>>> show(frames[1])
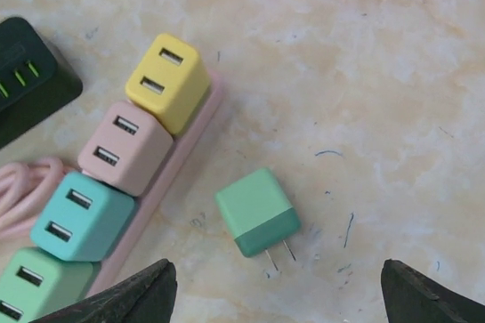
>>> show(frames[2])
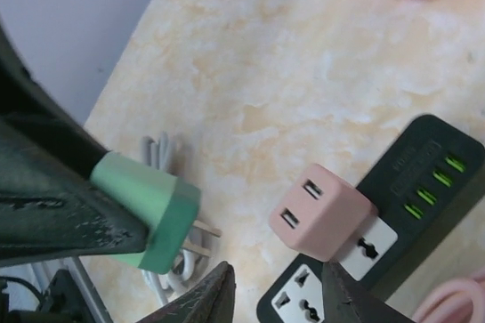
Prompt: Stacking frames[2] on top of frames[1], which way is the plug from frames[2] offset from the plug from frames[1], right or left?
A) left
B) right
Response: B) right

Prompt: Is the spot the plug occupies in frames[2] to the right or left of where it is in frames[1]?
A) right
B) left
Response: A) right

